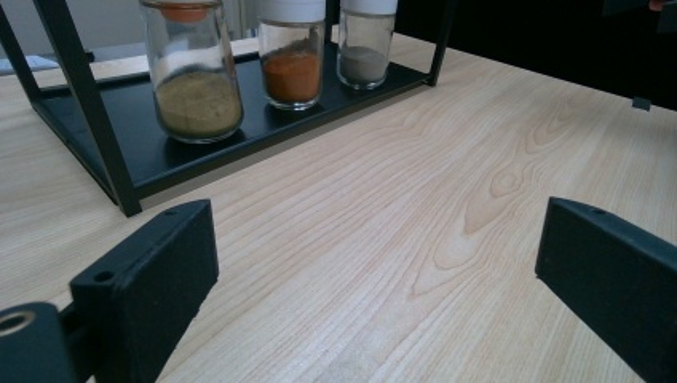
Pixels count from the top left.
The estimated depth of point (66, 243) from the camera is 20.1 centimeters.
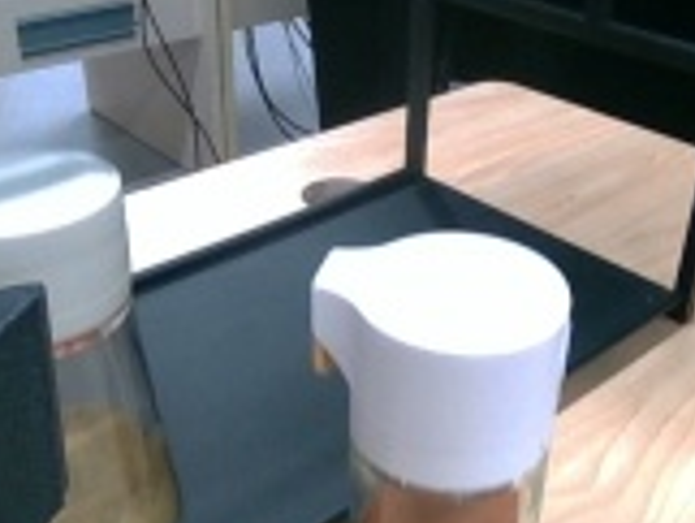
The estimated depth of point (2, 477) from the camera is 8.3 centimeters.
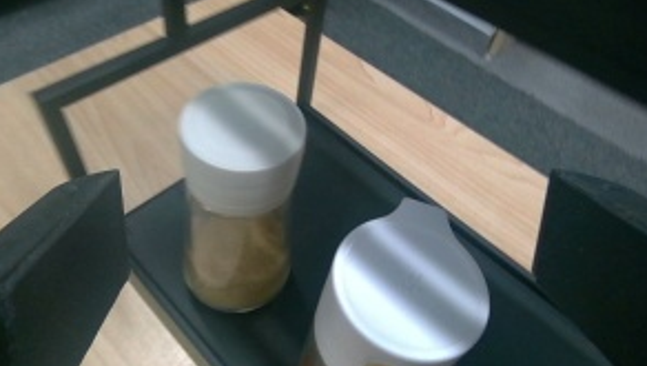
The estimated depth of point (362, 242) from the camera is 20.3 centimeters.
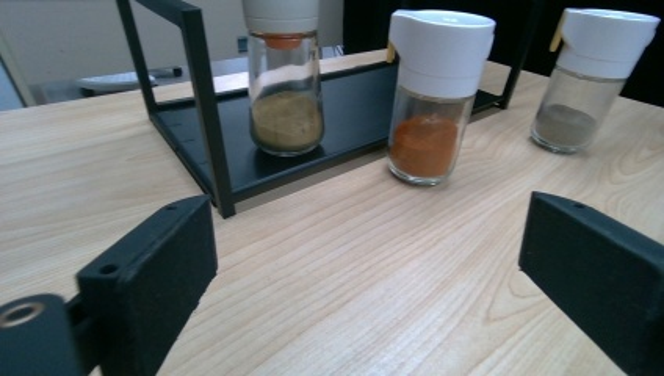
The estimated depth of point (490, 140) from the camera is 37.6 centimeters.
